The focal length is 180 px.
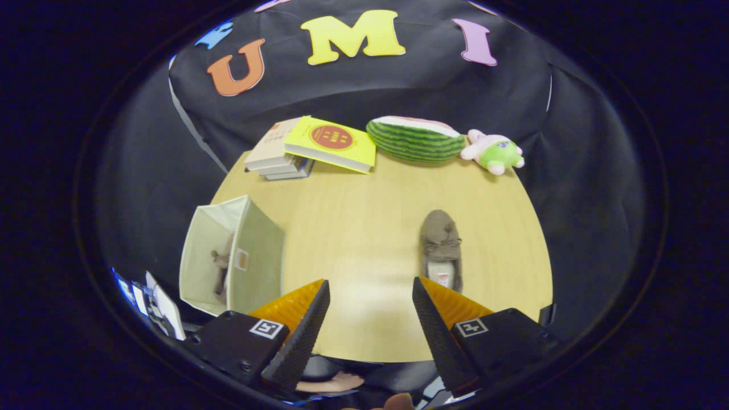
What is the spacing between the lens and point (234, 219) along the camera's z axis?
0.366 m

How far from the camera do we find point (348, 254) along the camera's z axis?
1.268 ft

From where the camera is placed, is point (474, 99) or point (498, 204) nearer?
point (498, 204)

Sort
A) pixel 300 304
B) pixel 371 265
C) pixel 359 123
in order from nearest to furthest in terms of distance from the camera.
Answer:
pixel 300 304
pixel 371 265
pixel 359 123

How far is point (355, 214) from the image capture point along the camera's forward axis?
456 mm

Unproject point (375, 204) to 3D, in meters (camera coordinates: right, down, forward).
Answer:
(0.013, -0.009, 0.471)

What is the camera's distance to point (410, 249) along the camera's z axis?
1.240 ft

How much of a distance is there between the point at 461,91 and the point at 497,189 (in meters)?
0.457

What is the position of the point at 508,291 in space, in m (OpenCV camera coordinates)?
(0.305, 0.211, 0.268)

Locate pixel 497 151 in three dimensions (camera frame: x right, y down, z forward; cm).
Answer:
(35.0, -17.5, 38.9)

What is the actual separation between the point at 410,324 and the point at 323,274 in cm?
21.8

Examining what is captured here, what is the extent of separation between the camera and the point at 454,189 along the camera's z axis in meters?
0.476

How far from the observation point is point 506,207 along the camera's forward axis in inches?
16.33

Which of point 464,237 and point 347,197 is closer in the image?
point 464,237

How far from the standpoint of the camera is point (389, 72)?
1.540 ft

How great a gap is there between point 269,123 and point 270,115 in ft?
0.150

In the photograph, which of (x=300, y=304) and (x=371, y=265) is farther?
(x=371, y=265)

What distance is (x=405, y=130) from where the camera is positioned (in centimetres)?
43.9

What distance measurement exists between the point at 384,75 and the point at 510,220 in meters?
0.672

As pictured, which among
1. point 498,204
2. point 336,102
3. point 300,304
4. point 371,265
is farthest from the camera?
point 336,102

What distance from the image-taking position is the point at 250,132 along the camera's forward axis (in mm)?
675

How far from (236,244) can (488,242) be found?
52.6 centimetres

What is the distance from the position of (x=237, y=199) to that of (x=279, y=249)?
0.168m
